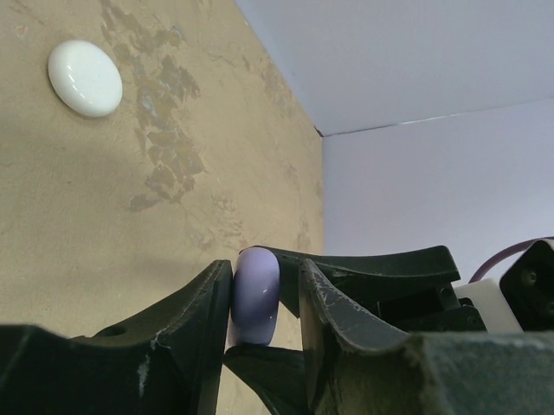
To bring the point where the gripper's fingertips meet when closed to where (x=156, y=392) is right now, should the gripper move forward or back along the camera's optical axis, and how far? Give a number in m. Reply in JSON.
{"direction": "back", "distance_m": 0.089}

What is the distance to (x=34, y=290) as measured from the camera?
197 millimetres

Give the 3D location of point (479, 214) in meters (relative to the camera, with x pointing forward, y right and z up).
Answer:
(0.718, 0.427, -0.009)

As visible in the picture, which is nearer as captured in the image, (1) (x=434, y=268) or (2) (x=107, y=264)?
(1) (x=434, y=268)

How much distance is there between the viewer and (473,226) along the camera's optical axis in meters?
0.717

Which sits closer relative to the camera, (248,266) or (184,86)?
(248,266)

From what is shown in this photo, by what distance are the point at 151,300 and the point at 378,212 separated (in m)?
0.625

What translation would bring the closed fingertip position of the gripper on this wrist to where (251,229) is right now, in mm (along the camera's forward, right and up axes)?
(316, -33, -1)

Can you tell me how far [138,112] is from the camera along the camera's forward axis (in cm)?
28.7

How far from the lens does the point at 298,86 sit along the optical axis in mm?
696

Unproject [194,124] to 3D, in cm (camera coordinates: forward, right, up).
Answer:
(36.1, -9.4, 9.2)

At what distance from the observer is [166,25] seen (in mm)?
330

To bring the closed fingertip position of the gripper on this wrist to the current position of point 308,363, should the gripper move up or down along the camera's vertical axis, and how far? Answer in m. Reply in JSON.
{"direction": "down", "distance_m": 0.024}

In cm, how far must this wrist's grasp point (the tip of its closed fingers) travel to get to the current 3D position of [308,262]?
2.3

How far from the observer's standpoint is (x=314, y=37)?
57.3 centimetres

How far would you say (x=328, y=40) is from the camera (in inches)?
22.82

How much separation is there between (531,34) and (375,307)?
24.56 inches

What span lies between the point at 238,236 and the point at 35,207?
24.8 cm

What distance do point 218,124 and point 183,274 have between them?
188mm

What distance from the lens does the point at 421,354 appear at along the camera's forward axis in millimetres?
33

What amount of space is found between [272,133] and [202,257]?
0.925 feet

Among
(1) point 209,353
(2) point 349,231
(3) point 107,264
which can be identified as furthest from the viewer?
(2) point 349,231

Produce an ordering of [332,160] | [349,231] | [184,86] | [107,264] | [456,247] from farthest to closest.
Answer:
[332,160] > [349,231] > [456,247] > [184,86] > [107,264]

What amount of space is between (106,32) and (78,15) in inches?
0.96

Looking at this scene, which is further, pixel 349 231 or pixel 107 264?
pixel 349 231

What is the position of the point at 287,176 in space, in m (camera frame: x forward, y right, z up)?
(0.617, 0.012, 0.061)

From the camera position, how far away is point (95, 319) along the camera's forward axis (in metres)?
0.233
